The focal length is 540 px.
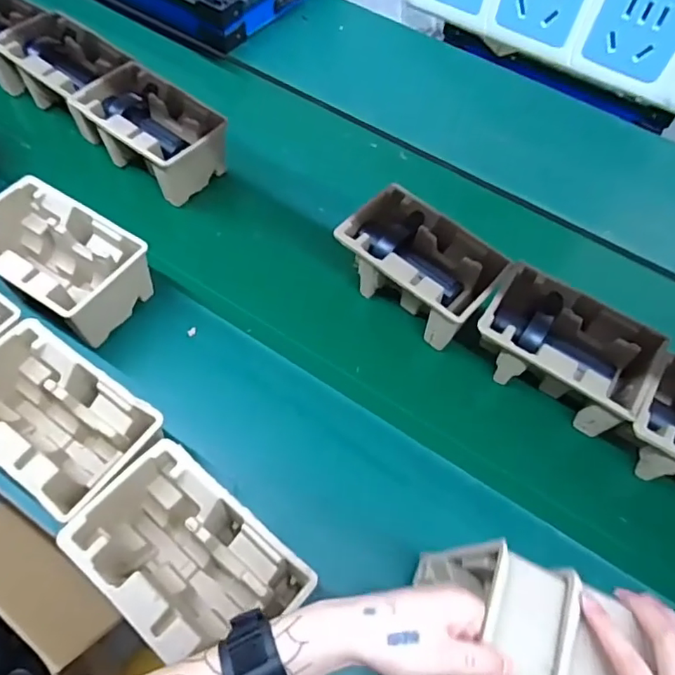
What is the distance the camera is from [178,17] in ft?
3.599

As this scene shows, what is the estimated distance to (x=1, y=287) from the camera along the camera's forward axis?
0.678 m

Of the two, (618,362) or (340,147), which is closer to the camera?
(618,362)

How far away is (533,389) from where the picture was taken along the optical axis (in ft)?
2.512

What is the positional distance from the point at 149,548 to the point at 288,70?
1005 mm

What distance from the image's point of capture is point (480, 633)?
1.194ft

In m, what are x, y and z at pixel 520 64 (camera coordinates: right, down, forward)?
(0.463, -0.688, 1.353)

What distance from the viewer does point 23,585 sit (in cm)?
97.1

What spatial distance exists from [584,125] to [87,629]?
4.543 feet

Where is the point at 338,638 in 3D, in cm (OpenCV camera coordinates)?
(0.1, 18.9, 33.8)

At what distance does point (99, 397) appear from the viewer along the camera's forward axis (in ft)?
2.095

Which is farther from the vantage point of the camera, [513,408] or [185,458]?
[513,408]

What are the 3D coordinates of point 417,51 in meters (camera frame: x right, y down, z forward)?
(0.178, -0.639, 1.198)

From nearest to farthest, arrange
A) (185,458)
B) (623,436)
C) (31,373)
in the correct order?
(185,458) → (31,373) → (623,436)

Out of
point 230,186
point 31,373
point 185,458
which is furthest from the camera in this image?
point 230,186

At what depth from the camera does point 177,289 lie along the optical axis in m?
0.812

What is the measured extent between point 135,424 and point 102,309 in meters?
0.185

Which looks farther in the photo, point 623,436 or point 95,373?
point 623,436

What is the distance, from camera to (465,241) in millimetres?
795

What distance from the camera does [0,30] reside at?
36.41 inches

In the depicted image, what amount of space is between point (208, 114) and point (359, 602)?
78.3 centimetres

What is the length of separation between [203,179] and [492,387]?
0.582 meters

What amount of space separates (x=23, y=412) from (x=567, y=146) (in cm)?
111.7
